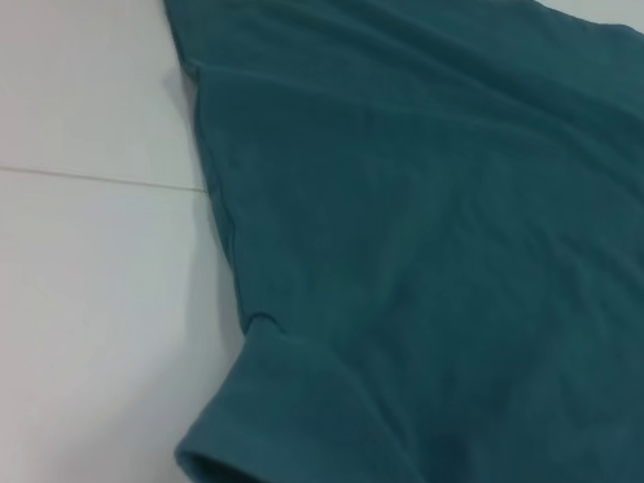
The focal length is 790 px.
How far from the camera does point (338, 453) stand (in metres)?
0.243

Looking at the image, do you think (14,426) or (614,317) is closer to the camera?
(14,426)

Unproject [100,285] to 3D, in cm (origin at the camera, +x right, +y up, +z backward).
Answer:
(-7.6, -1.5, -27.6)

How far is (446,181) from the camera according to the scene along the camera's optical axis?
1.310 feet

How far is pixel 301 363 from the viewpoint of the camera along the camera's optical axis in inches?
10.44

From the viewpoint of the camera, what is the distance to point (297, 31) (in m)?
0.486

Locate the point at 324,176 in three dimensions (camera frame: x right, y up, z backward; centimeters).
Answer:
(0.1, 3.0, -36.7)

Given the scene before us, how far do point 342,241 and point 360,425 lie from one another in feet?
0.325

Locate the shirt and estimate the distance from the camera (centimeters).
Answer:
(483, 257), 35.6 centimeters

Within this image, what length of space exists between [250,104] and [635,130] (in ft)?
0.877

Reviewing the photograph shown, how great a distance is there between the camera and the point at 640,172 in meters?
0.472

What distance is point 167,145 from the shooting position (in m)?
0.356

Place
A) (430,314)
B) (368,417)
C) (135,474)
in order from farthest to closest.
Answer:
(430,314) > (368,417) > (135,474)

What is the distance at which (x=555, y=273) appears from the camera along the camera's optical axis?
363 millimetres

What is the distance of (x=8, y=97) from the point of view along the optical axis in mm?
347

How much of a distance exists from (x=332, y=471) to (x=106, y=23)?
291 millimetres

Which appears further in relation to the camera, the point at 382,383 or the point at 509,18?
the point at 509,18

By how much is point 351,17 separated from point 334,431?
0.352 m
